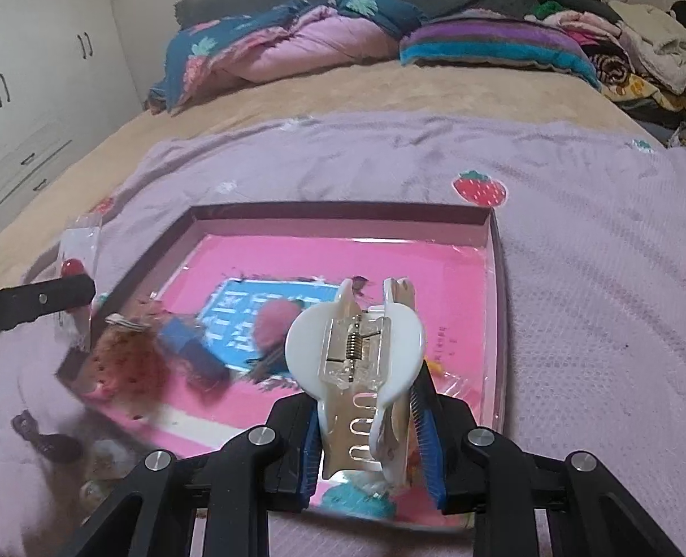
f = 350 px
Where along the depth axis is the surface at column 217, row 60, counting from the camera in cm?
roughly 98.0 centimeters
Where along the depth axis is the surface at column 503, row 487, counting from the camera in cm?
roughly 5.5 centimeters
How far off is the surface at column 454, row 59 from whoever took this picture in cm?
roughly 84.5 centimeters
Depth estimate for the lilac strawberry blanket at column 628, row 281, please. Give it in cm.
roughly 20.1 centimeters
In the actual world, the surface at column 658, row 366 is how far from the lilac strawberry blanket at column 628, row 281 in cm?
roughly 7.9 centimeters
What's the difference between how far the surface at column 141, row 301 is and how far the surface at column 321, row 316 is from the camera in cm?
roughly 15.8 centimeters
